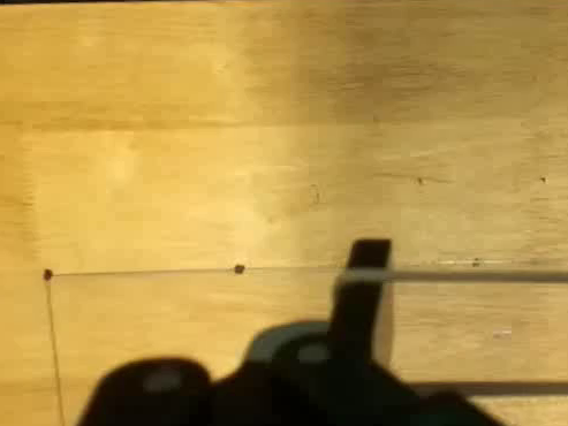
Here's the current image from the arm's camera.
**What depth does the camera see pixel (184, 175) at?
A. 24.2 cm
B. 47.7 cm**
B

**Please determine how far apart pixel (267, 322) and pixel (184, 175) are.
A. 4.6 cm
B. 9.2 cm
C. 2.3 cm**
B

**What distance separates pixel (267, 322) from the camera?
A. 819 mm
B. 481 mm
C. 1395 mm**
B

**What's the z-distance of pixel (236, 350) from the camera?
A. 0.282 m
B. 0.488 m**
B

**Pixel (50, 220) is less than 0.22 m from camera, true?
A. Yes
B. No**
B

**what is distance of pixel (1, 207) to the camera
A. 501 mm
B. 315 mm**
A

